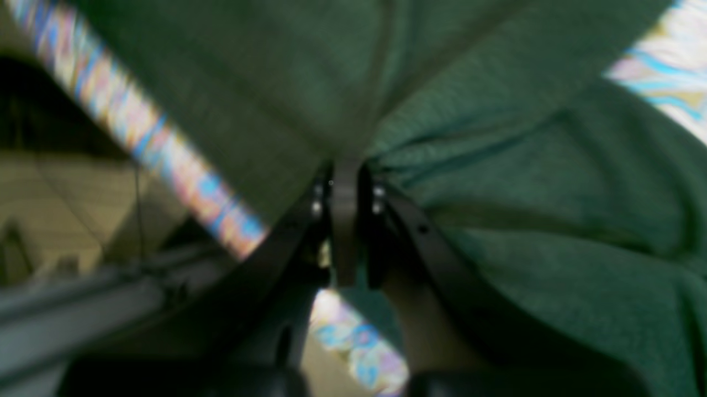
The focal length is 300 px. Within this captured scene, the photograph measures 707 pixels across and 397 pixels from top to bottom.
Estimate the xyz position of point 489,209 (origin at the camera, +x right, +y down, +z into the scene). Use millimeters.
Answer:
(70, 5, 157)

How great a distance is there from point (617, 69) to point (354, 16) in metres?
0.140

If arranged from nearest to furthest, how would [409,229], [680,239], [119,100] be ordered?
1. [409,229]
2. [680,239]
3. [119,100]

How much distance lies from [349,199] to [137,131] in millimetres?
210

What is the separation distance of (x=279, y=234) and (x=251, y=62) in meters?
0.161

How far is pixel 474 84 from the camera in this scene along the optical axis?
14.8cm

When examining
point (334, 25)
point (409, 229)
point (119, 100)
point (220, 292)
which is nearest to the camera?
point (220, 292)

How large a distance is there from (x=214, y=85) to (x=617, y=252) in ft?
0.824

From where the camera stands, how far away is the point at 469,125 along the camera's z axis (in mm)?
152

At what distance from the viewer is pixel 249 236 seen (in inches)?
8.12

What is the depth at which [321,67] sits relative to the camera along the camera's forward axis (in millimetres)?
182

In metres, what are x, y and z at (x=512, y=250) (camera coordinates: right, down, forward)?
(0.080, 0.026, 0.152)

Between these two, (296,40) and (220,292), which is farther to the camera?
(296,40)

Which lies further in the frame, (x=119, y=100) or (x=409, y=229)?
(x=119, y=100)

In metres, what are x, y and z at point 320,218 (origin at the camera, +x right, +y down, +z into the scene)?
(-0.010, 0.006, 0.091)

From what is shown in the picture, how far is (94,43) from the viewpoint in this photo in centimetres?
22.7

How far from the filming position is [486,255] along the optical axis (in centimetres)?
15.4

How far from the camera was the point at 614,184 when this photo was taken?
0.143m

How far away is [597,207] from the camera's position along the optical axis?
146mm

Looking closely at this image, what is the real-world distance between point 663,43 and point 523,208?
0.343ft

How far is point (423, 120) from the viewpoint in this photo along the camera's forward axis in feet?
0.492

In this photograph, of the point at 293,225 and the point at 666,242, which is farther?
the point at 666,242

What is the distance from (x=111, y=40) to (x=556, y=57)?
0.964ft
